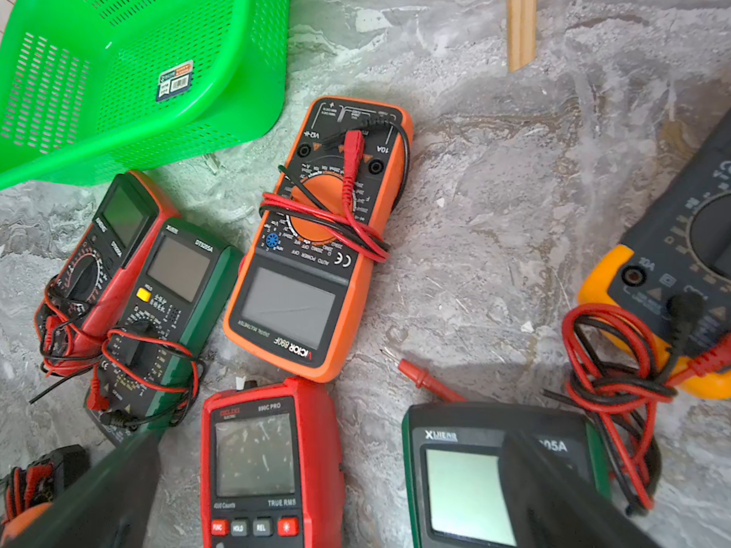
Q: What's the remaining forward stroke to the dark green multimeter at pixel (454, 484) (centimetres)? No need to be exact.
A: 5
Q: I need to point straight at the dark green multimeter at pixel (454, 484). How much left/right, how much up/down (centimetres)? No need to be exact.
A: right: 6 and down: 9
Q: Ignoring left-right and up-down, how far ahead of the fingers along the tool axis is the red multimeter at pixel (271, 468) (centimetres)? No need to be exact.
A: 7
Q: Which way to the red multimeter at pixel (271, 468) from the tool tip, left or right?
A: left
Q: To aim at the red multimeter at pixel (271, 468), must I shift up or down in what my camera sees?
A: down
